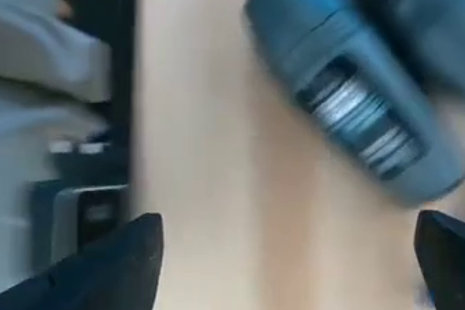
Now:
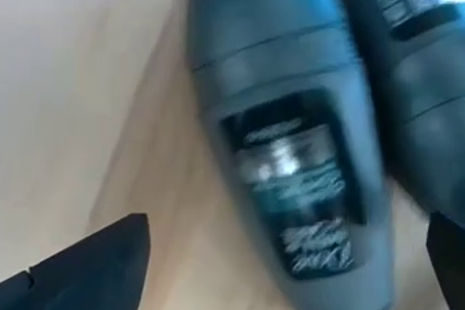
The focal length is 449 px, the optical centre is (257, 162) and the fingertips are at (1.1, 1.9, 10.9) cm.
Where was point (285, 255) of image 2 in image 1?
[369, 167]
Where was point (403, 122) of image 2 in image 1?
[415, 45]
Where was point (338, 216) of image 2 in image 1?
[391, 127]
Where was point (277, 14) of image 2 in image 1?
[303, 20]
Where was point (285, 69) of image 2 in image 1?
[318, 50]
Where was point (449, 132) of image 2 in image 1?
[447, 36]
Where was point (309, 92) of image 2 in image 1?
[338, 58]
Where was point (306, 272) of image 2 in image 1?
[386, 173]
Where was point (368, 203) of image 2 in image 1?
[405, 113]
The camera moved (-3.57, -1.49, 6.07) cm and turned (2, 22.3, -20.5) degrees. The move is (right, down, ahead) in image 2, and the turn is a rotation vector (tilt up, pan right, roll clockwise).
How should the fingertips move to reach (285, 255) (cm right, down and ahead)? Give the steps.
Same point in image 1: (369, 167)
Lens distortion: small
Without the rotation = (369, 167) rotated by (-2, -22.3, 20.5) degrees = (184, 190)
Shift in x = 184 - 285 = -101 px
Pixels from centre = 184 - 257 = -73 px
Depth = (focal length * move right - pixels from centre * move ahead) / shift = (449 * (-3.57) - (-73) * 6.07) / (-101) = (-1602.93 - (-443.11)) / (-101) = -1159.82 / (-101) = 11.5 cm
Right of the camera = (x - centre x) * depth / focal length = (285 - 257) * 11.5 / 449 = 0.7 cm
Down from the camera = (y - centre y) * depth / focal length = (255 - 162) * 11.5 / 449 = 2.4 cm
Offset = (right, down, depth) - fingertips = (0.7, 2.4, 11.5) - (1.1, 1.9, 10.9) = (-0.4, 0.5, 0.6) cm
Would closing now pinch that exact spot? yes
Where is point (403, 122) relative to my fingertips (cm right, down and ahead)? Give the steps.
Same point in image 1: (415, 45)
Lens distortion: small
Without the rotation = (415, 45) rotated by (-2, -22.3, 20.5) degrees = (263, 97)
Shift in x = 263 - 403 = -140 px
Pixels from centre = 263 - 257 = 6 px
Depth = (focal length * move right - pixels from centre * move ahead) / shift = (449 * (-3.57) - 6 * 6.07) / (-140) = (-1602.93 - 36.42) / (-140) = -1639.35 / (-140) = 11.7 cm
Right of the camera = (x - centre x) * depth / focal length = (403 - 257) * 11.7 / 449 = 3.8 cm
Down from the camera = (y - centre y) * depth / focal length = (122 - 162) * 11.7 / 449 = -1.0 cm
Offset = (right, down, depth) - fingertips = (3.8, -1.0, 11.7) - (1.1, 1.9, 10.9) = (2.7, -2.9, 0.8) cm
Would closing now pinch that exact spot? no
